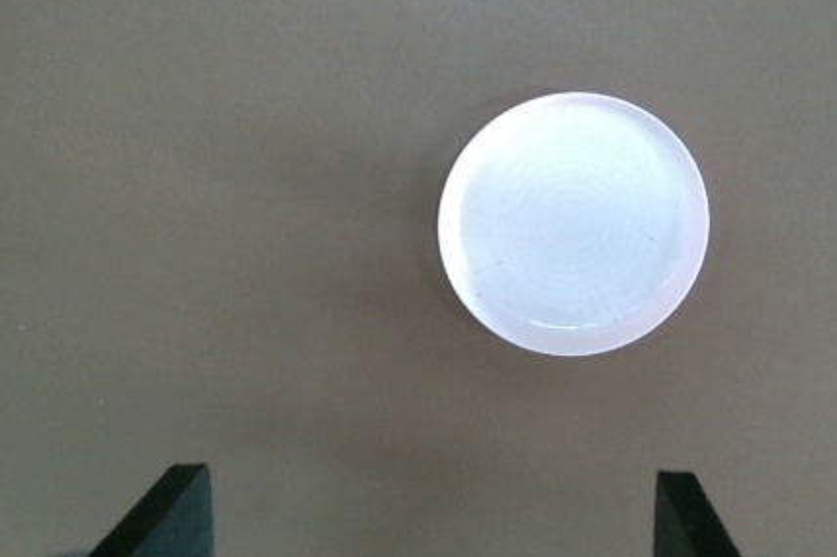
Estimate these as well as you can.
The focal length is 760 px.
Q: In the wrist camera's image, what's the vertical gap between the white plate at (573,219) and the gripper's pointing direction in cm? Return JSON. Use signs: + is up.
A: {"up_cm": 1.2}
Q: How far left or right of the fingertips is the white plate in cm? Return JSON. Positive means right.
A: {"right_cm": 7.3}
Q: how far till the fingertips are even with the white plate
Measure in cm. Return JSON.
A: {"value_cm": 37.0}
